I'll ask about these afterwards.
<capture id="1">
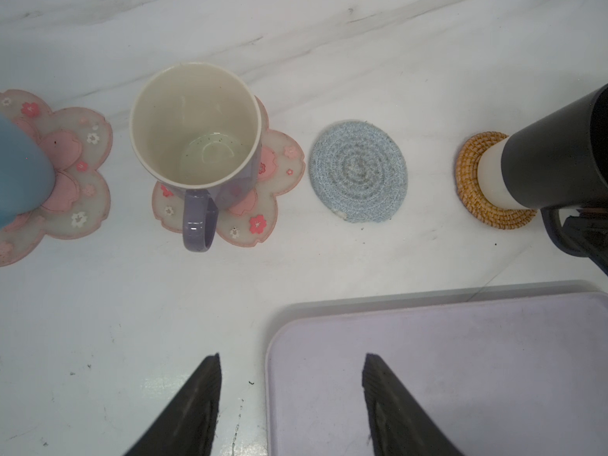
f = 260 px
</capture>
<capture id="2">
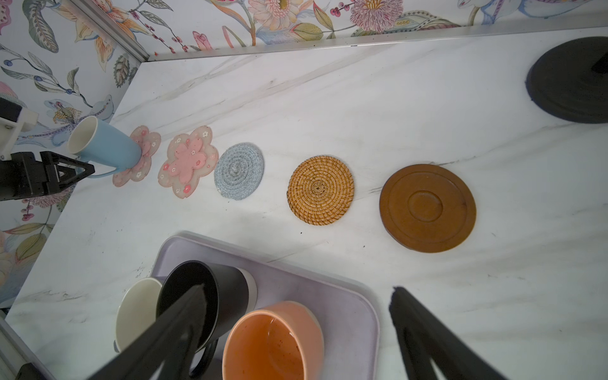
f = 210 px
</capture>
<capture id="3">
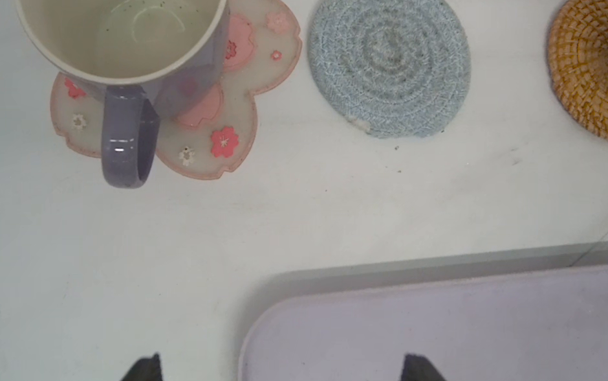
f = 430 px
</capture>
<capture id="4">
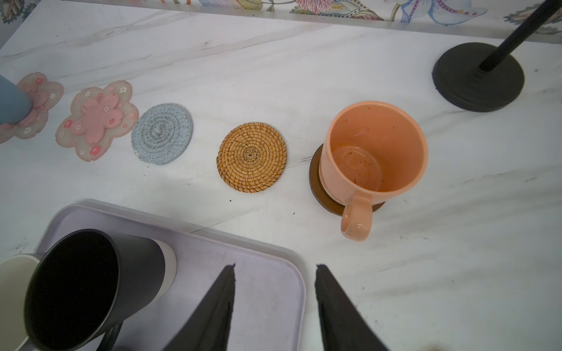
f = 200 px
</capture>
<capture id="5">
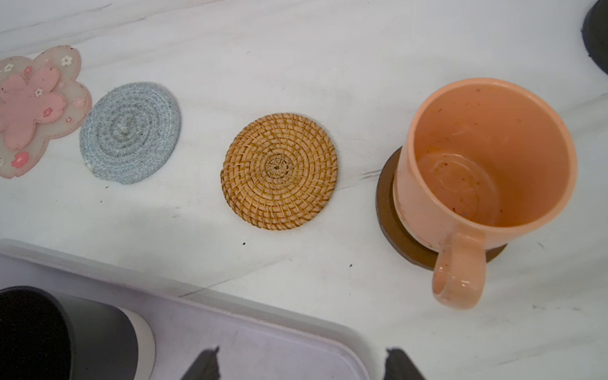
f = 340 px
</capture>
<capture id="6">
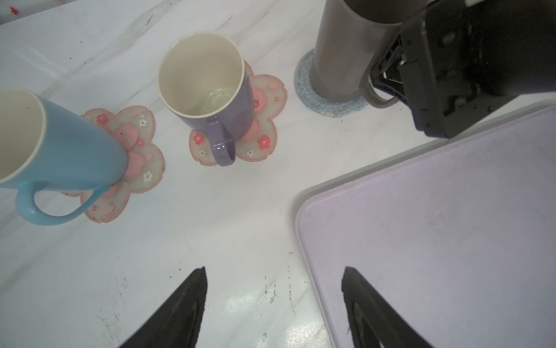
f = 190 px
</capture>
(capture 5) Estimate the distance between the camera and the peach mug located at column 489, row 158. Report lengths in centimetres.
26 cm
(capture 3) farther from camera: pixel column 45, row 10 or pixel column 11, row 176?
pixel column 11, row 176
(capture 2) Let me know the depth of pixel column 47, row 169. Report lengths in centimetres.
34 cm
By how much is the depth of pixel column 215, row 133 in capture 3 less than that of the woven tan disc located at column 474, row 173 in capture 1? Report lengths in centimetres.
4 cm
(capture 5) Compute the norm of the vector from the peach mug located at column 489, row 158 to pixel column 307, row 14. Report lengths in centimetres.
24 cm
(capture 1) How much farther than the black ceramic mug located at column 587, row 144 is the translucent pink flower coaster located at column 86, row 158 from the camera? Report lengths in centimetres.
5 cm
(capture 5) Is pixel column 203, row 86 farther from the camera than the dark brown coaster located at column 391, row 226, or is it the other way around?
pixel column 203, row 86
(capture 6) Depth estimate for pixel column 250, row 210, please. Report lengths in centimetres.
25 cm
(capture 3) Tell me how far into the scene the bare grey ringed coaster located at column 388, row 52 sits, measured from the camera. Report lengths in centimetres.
28 cm
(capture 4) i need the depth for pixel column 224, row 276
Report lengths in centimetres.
8 cm
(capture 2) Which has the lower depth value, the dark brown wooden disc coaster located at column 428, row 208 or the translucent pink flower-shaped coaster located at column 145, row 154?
the dark brown wooden disc coaster
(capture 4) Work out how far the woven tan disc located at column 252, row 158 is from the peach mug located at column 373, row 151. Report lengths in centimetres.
17 cm
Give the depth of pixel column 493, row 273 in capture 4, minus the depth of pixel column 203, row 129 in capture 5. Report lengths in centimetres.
-11 cm
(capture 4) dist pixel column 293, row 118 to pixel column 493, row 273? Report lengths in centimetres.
30 cm
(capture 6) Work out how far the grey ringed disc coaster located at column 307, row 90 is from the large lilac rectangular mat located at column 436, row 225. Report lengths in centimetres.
22 cm
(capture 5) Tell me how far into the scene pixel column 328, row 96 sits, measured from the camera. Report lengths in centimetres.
34 cm
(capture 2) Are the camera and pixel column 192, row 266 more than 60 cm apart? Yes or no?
no
